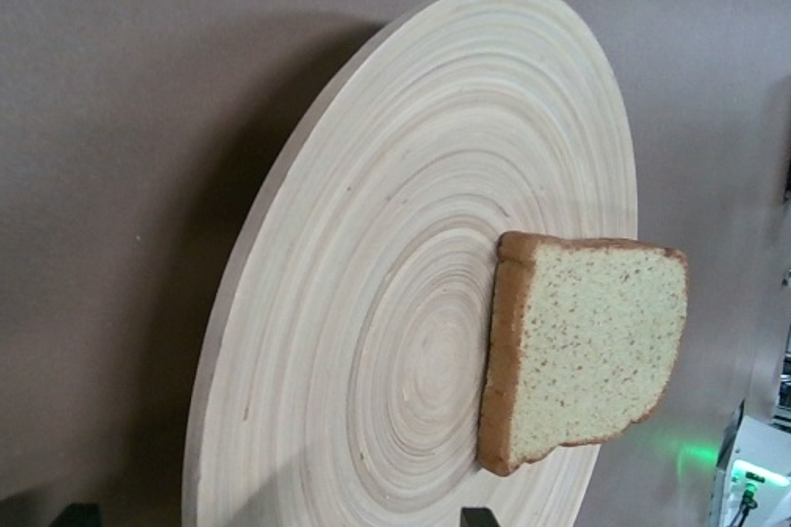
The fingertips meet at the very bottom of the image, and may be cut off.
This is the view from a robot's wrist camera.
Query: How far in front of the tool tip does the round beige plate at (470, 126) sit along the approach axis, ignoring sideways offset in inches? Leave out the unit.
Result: 3
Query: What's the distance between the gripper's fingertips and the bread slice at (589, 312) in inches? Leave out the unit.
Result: 8
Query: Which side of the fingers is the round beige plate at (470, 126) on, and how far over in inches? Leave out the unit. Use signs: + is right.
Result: +3
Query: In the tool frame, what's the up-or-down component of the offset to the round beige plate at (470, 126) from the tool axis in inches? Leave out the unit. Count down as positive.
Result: -5
